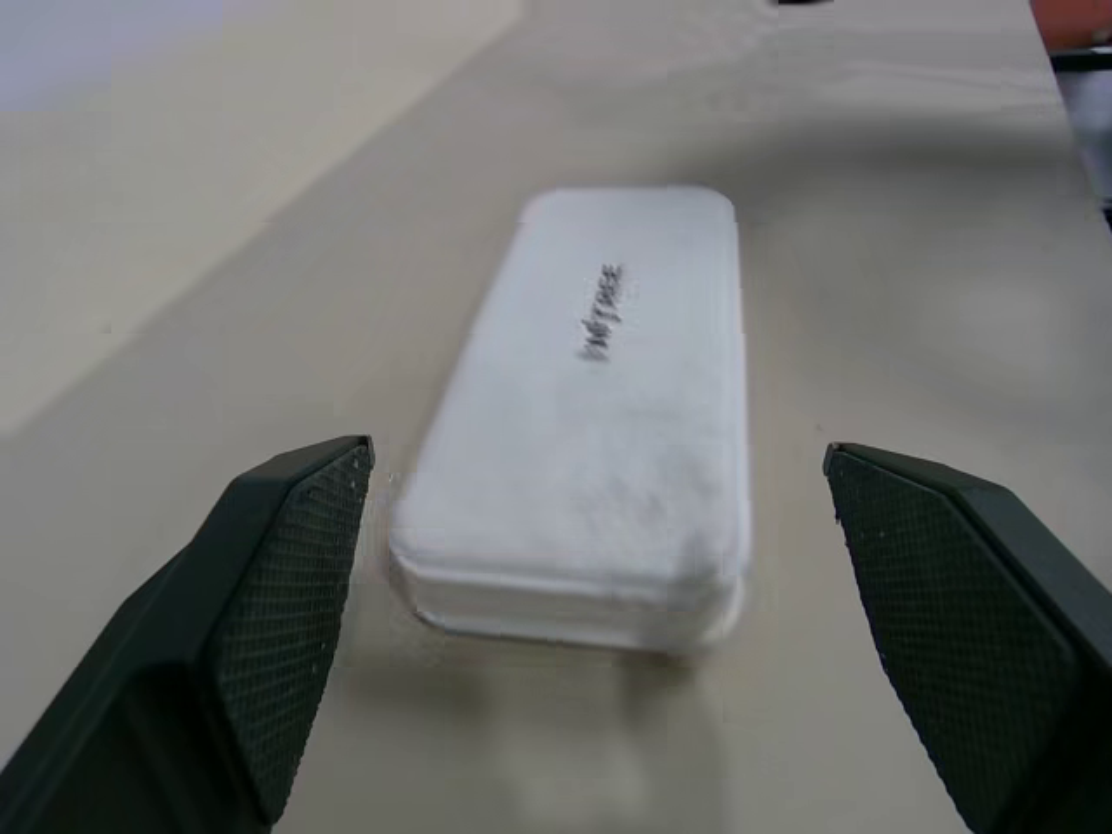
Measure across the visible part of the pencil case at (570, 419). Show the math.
Actual size ≈ 7.3 cm
Endpoints: (433, 419), (747, 419)
Size in the image = 747 - 433 = 314 px
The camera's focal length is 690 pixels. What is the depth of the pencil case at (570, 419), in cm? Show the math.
Depth = focal length · actual size / size in the image = 690 · 7.3 / 314 = 16.0 cm
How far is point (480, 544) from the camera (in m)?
0.138
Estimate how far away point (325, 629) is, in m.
0.082
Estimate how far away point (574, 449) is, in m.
0.151
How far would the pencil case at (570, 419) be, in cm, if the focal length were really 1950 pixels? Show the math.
Depth = focal length · actual size / size in the image = 1950 · 7.3 / 314 = 45.3 cm
